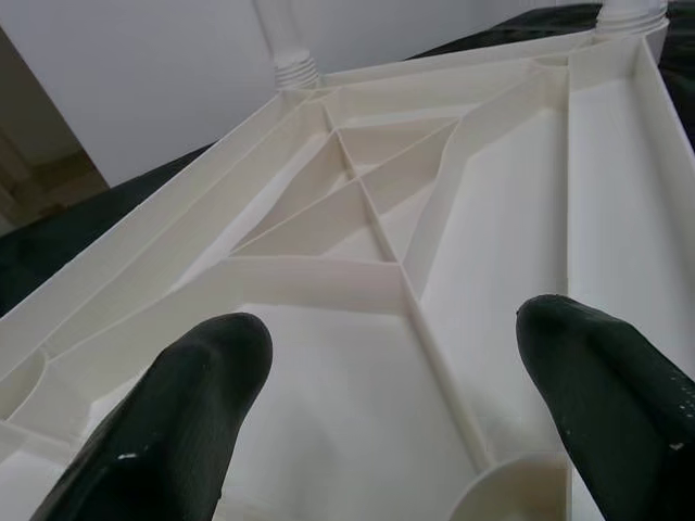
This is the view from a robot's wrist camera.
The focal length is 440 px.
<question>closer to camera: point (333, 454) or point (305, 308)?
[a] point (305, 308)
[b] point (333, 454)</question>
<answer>b</answer>
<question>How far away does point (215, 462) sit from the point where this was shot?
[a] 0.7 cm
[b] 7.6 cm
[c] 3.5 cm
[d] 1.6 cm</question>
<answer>b</answer>
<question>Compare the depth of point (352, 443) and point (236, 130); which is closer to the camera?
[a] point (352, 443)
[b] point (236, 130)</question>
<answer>a</answer>
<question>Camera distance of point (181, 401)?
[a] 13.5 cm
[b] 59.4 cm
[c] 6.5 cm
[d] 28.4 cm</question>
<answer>c</answer>
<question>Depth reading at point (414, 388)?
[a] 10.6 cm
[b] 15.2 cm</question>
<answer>b</answer>
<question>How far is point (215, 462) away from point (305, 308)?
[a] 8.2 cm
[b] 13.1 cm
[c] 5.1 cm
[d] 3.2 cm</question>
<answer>b</answer>
